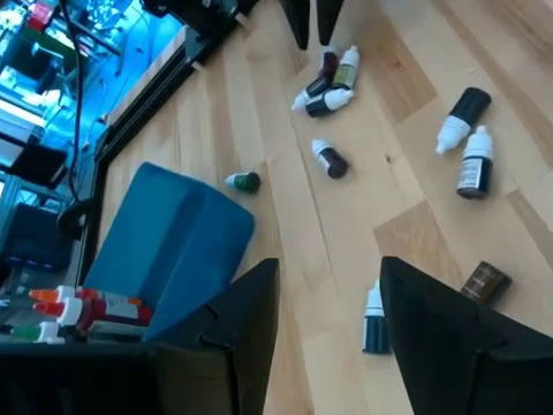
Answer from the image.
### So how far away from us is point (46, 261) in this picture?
Point (46, 261) sits about 3.179 metres away.

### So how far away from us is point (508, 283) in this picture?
Point (508, 283) sits about 0.198 metres away.

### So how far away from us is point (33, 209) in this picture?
Point (33, 209) sits about 3.287 metres away.

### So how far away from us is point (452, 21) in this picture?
Point (452, 21) sits about 0.296 metres away.

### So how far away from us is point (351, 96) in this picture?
Point (351, 96) sits about 0.338 metres away.

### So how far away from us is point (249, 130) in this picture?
Point (249, 130) sits about 0.451 metres away.

